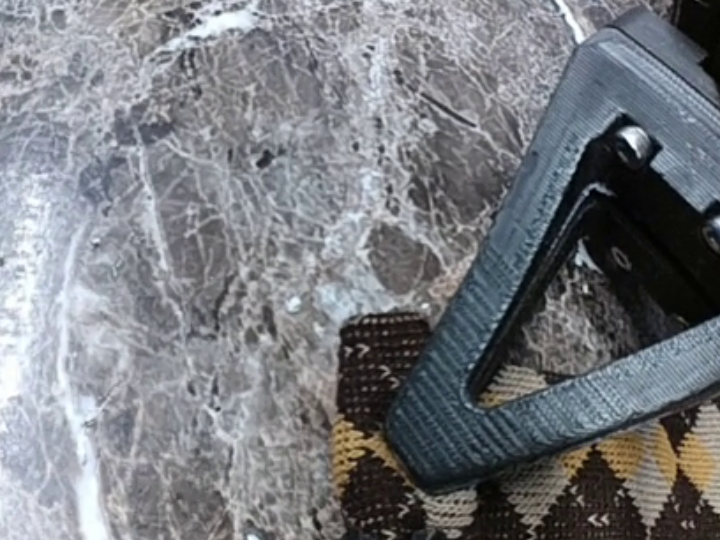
Q1. What's the as-the-crow-flies distance from point [112, 135] to point [521, 519]?
(A) 22.6 cm
(B) 11.6 cm
A1. B

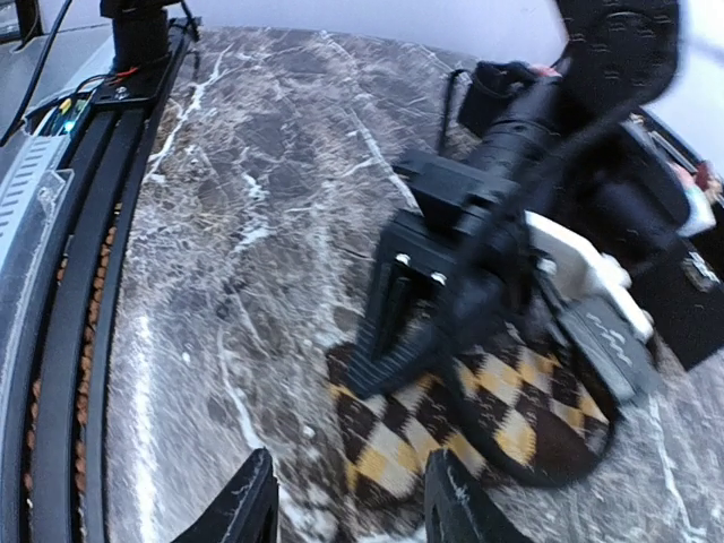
Q2. What's the as-the-crow-flies distance from point [473, 372] to point [100, 183]?
(A) 28.1 cm
(B) 15.5 cm
A2. A

